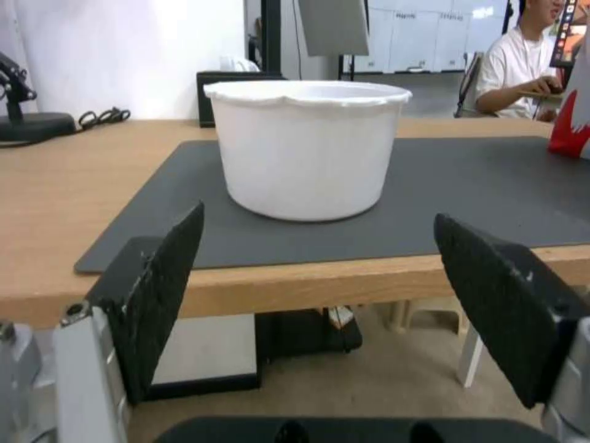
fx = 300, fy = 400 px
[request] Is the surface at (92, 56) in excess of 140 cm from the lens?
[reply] No
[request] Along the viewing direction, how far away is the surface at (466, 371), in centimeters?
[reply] 111.9 cm
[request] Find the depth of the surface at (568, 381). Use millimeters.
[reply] 73 mm
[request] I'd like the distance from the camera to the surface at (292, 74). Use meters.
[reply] 2.944 m
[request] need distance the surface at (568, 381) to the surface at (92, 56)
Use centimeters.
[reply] 98.0 cm
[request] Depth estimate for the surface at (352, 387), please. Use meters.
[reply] 1.138 m
